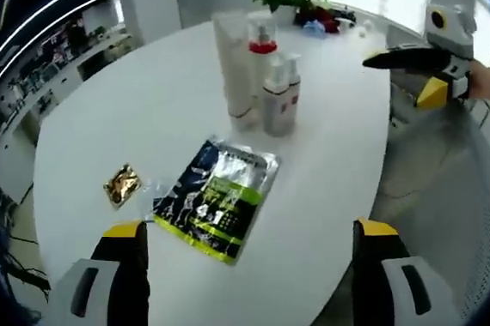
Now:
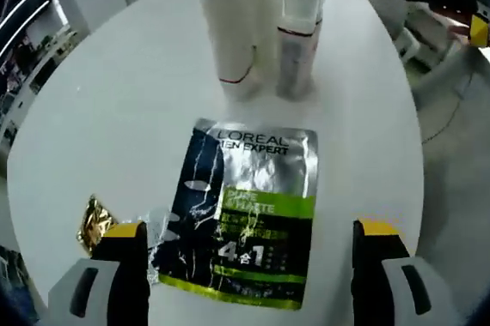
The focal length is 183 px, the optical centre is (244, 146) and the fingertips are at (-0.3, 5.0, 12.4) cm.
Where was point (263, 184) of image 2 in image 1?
[237, 179]
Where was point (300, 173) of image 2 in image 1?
[261, 179]
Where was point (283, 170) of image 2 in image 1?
[251, 175]
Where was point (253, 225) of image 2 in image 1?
[223, 200]
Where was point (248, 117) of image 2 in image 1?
[242, 141]
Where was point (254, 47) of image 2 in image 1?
[254, 96]
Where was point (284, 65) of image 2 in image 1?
[266, 111]
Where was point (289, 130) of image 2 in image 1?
[262, 154]
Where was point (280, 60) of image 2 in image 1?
[264, 108]
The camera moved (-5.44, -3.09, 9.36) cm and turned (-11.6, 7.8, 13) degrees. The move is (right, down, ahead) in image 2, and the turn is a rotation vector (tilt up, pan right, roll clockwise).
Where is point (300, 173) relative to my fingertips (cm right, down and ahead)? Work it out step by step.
Match in image 1: (261, 179)
Lens distortion: small
With the camera's turn undone = (261, 179) rotated by (11.6, -7.8, -13) degrees = (239, 140)
Shift in x = 239 − 300 = -61 px
Pixels from centre = 239 − 244 = -5 px
Depth = (focal length × move right − pixels from centre × move ahead) / shift = (183 × (-5.44) − (-5) × 9.36) / (-61) = (-995.52 − (-46.8)) / (-61) = -948.72 / (-61) = 15.6 cm
Right of the camera ≈ 5.0 cm
Down from the camera ≈ 2.4 cm
From the fingertips = (right, down, depth) − fingertips = (5.0, 2.4, 15.6) − (-0.3, 5.0, 12.4) = (5.3, -2.6, 3.2) cm
If I closed now, would that point be between the fingertips? no
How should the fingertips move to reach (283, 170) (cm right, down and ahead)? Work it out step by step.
Match in image 1: (251, 175)
Lens distortion: small
With the camera's turn undone = (251, 175) rotated by (11.6, -7.8, -13) degrees = (228, 139)
Shift in x = 228 − 283 = -55 px
Pixels from centre = 228 − 244 = -16 px
Depth = (focal length × move right − pixels from centre × move ahead) / shift = (183 × (-5.44) − (-16) × 9.36) / (-55) = (-995.52 − (-149.76)) / (-55) = -845.76 / (-55) = 15.4 cm
Right of the camera = (x − centre x) × depth / focal length = (283 − 244) × 15.4 / 183 = 3.3 cm
Down from the camera = (y − centre y) × depth / focal length = (170 − 146) × 15.4 / 183 = 2.0 cm
From the fingertips = (right, down, depth) − fingertips = (3.3, 2.0, 15.4) − (-0.3, 5.0, 12.4) = (3.6, -3.0, 3.0) cm
If I closed now, would that point be between the fingertips? no
